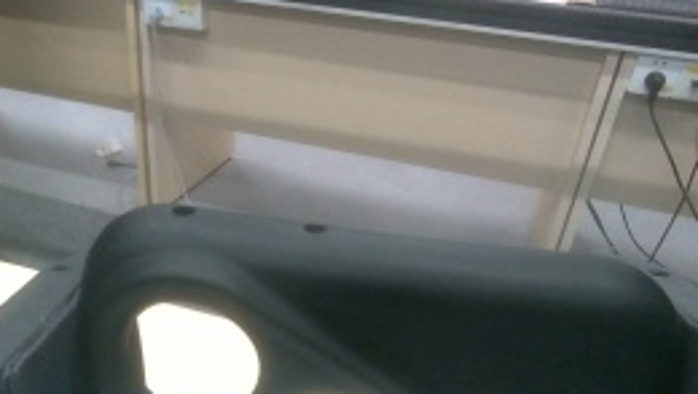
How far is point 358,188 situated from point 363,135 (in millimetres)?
615

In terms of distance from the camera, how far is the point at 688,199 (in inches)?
54.16

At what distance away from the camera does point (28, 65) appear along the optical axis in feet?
5.48

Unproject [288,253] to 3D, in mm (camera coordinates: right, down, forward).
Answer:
(-8, 7, 73)

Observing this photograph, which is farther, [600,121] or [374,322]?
[600,121]

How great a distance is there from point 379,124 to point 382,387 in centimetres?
149.1

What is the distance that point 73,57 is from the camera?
1.62m

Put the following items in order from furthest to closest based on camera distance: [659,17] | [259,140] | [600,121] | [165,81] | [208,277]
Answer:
[259,140] → [165,81] → [600,121] → [659,17] → [208,277]

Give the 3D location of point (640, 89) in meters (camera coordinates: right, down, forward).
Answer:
(0.626, -0.229, 1.343)

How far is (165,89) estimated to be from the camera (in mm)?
1621

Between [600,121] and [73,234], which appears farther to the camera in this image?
[73,234]

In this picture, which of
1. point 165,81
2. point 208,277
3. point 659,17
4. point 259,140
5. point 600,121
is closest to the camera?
point 208,277

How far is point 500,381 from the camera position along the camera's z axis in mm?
75

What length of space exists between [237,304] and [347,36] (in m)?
1.45

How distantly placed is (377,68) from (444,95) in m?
0.18

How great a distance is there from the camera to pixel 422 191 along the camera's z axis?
220.2cm

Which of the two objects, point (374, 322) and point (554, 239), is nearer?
point (374, 322)

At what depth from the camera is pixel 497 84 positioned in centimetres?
144.0

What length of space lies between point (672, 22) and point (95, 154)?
1.89 metres

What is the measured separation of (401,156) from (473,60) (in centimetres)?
30.5

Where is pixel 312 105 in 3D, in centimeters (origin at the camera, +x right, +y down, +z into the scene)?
(-10.0, -23.8, 156.1)

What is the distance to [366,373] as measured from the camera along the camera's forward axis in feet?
0.24

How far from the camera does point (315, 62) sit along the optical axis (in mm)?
1508
